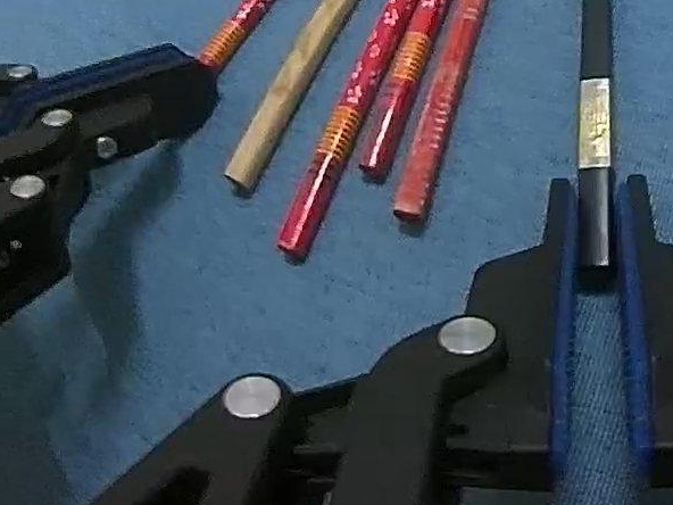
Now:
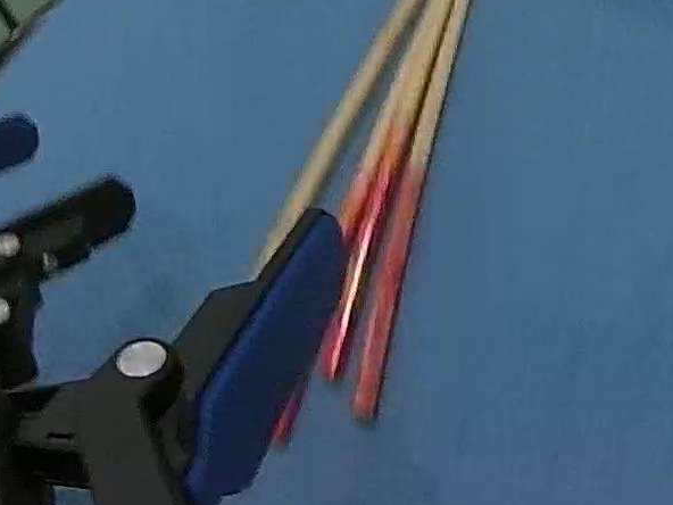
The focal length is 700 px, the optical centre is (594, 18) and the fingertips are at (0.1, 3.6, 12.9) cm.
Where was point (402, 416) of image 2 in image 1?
[459, 218]
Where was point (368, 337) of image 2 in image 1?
[422, 123]
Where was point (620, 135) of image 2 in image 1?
out of view
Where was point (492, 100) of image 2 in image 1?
out of view
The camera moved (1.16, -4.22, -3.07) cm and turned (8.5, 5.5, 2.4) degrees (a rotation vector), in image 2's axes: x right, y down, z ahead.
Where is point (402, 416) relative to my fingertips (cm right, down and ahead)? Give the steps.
In image 1: (459, 218)
Lens distortion: too large to triangulate
Depth by eye ~ 15.2 cm
Right of the camera ~ -4.9 cm
Down from the camera ~ 10.1 cm
Offset = (right, down, depth) - fingertips = (-4.9, 10.1, 15.2) - (0.1, 3.6, 12.9) = (-5.0, 6.5, 2.3) cm
Is that point where the fingertips would close? no
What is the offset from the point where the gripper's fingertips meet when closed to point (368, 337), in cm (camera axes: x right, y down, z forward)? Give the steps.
In image 1: (422, 123)
Lens distortion: too large to triangulate
Depth by eye ~ 16.6 cm
Right of the camera ~ -6.0 cm
Down from the camera ~ 8.5 cm
Offset = (right, down, depth) - fingertips = (-6.0, 8.5, 16.6) - (0.1, 3.6, 12.9) = (-6.1, 4.9, 3.7) cm
Is that point where the fingertips would close? no
